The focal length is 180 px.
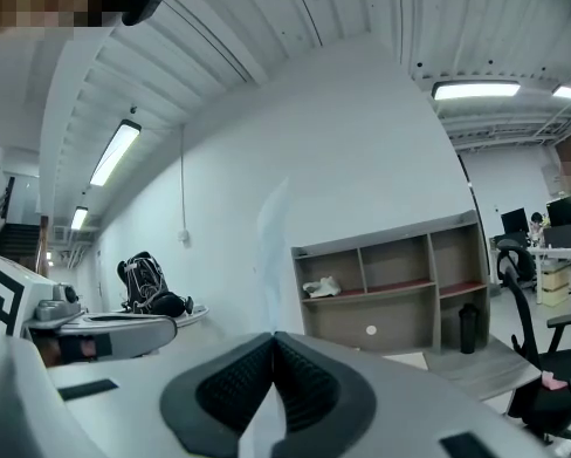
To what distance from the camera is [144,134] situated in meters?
1.576

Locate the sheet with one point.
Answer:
(263, 449)

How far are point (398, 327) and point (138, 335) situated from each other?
1.012 metres

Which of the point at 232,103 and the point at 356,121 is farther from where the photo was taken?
the point at 232,103

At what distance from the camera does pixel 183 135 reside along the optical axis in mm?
1631

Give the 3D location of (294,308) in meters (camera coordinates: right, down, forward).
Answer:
(0.054, 0.461, 0.965)

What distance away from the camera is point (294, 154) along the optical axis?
1.080 meters

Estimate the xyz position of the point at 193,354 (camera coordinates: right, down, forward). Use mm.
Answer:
(-40, 54, 61)

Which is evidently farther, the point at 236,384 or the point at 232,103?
the point at 232,103

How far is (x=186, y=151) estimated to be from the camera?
1.555 metres

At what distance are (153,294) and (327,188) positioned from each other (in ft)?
4.190

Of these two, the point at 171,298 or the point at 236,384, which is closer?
the point at 236,384

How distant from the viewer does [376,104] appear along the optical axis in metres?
0.904

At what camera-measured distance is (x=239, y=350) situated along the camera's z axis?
0.074m

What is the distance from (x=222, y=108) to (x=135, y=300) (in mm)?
1737

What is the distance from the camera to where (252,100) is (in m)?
1.292

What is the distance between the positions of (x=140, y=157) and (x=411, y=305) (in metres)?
3.092

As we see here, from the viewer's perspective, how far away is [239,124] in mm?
1308
